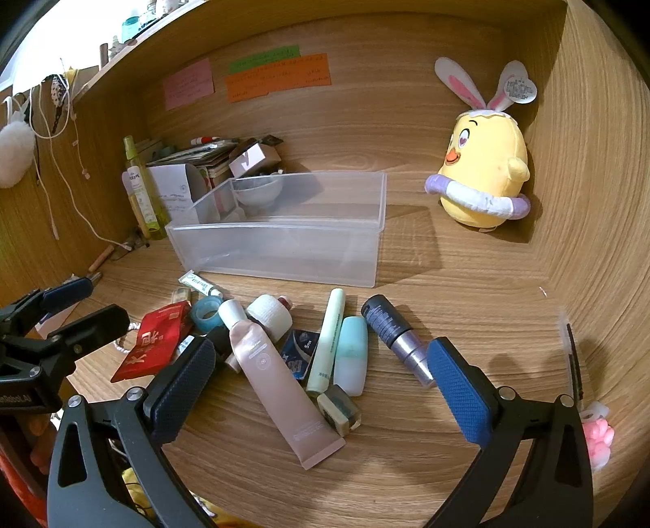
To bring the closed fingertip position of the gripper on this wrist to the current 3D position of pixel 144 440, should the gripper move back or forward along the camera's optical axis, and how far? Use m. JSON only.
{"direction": "back", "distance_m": 0.087}

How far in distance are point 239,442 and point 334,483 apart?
0.074 meters

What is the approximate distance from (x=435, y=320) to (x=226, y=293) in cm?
22.7

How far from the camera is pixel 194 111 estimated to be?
419 millimetres

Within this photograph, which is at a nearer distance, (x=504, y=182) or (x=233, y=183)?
(x=504, y=182)

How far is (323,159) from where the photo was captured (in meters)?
0.442

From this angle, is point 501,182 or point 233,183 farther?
point 233,183

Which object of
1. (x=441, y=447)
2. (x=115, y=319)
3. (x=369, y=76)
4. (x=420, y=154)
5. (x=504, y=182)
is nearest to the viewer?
(x=115, y=319)

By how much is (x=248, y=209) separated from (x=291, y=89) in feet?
0.776

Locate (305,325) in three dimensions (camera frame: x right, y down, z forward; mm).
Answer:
(-14, 52, 229)

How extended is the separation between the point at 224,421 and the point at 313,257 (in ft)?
0.563

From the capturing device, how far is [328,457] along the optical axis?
132 mm

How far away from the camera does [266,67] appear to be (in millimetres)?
343

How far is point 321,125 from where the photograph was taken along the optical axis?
40.1 cm

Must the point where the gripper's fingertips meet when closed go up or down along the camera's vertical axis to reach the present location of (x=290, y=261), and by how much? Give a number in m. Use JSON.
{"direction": "up", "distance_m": 0.045}

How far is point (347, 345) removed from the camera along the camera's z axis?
190 mm

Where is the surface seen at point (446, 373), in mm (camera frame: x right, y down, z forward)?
(50, 41, 85)

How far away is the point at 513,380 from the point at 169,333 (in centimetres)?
29.6

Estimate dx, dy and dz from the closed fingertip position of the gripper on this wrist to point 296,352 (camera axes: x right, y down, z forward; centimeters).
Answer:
(-2.1, 3.1, 6.8)

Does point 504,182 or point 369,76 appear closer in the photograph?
point 504,182

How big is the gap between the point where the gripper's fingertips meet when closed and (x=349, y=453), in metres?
0.087

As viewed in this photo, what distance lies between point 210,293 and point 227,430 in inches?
6.24

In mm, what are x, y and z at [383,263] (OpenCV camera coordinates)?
(74, -7, 286)

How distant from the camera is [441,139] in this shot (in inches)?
14.14

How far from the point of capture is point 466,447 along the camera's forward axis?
0.117 meters

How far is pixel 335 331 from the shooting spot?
20.4 cm

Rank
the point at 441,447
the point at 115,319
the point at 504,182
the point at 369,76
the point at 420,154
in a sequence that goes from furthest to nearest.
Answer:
the point at 420,154, the point at 369,76, the point at 504,182, the point at 441,447, the point at 115,319
